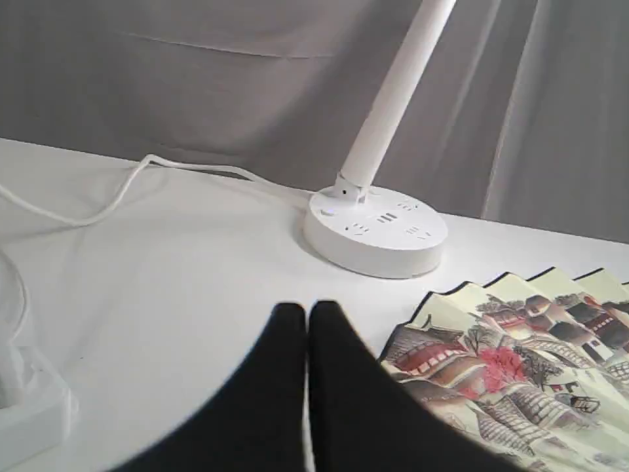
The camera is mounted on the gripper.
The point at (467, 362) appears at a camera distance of 46 cm.
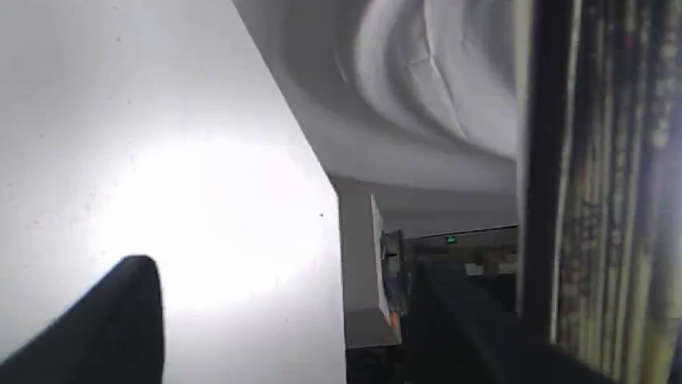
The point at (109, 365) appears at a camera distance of 9 cm.
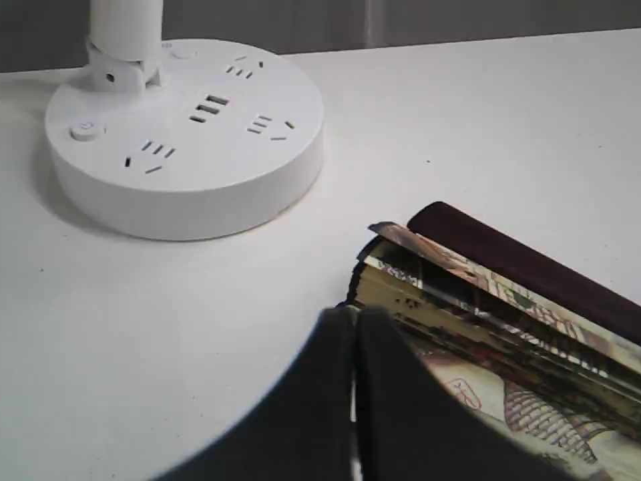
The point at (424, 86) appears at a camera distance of 42 cm.
